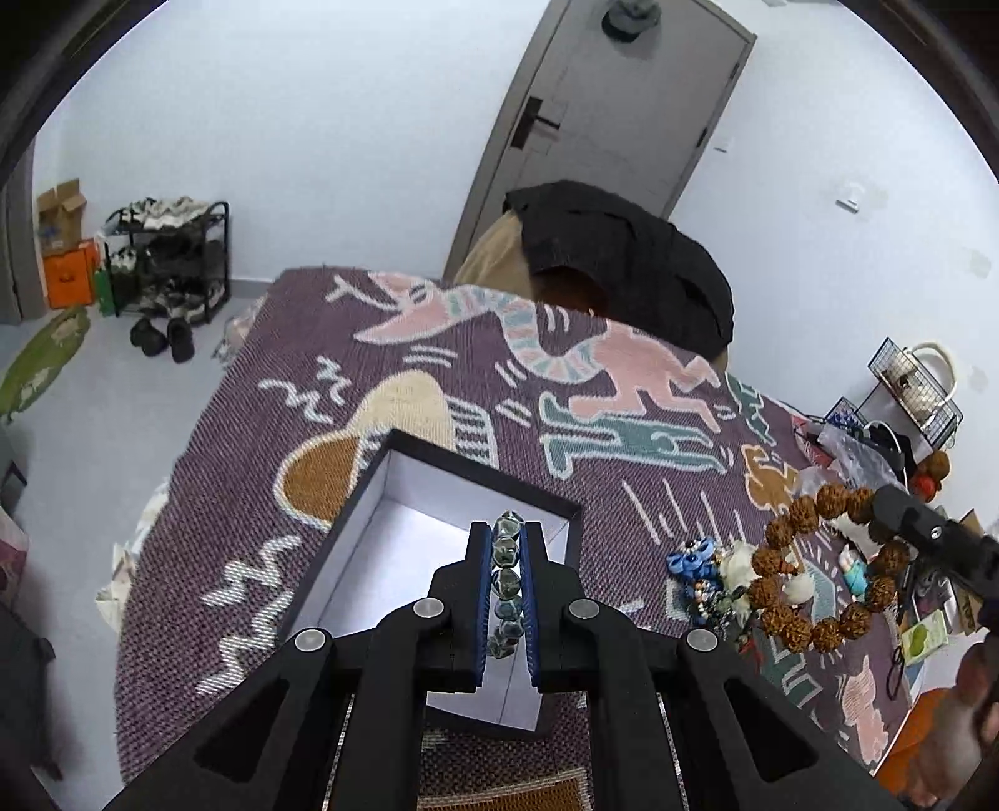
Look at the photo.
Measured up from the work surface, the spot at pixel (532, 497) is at 5.1 cm.
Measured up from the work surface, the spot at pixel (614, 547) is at 0.0 cm.
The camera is 19.8 cm above the work surface.
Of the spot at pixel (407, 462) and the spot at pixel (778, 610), the spot at pixel (778, 610) is higher.
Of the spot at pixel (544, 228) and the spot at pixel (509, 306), the spot at pixel (509, 306) is lower.
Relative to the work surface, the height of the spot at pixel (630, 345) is 2.6 cm.
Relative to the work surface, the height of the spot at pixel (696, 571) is 2.3 cm.
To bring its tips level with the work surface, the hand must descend 8.6 cm.
